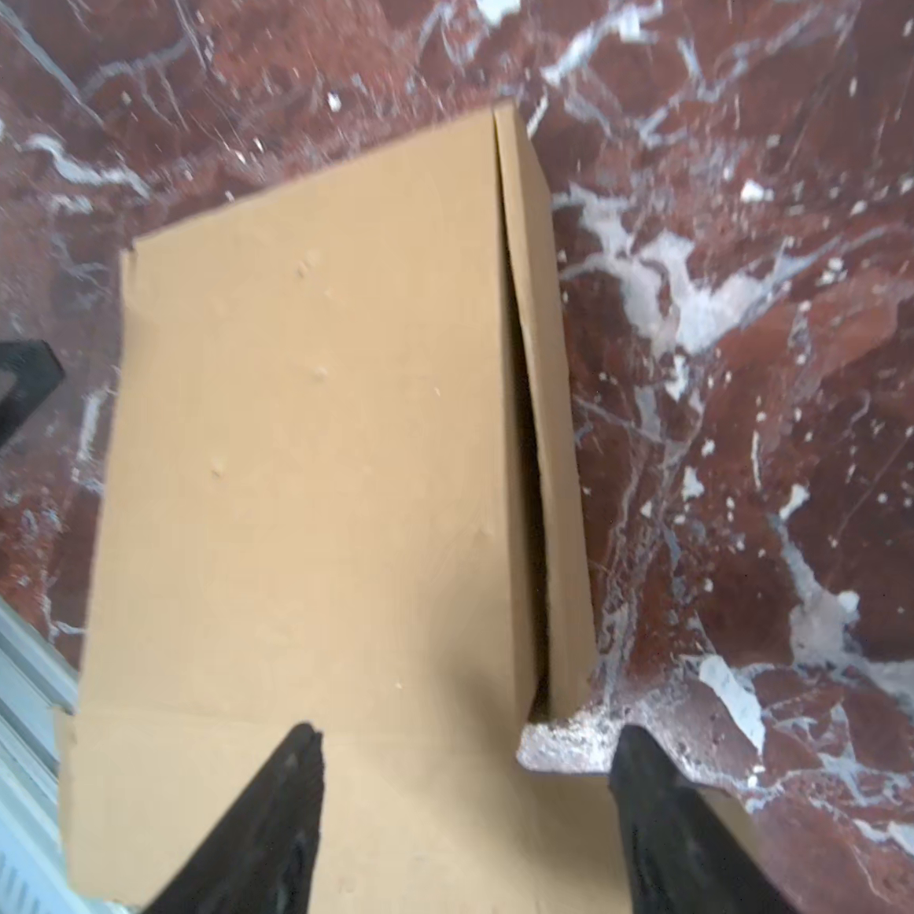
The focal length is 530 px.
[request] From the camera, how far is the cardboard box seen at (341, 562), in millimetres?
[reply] around 149mm
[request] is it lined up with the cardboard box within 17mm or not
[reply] nope
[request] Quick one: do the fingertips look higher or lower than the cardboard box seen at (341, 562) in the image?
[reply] lower
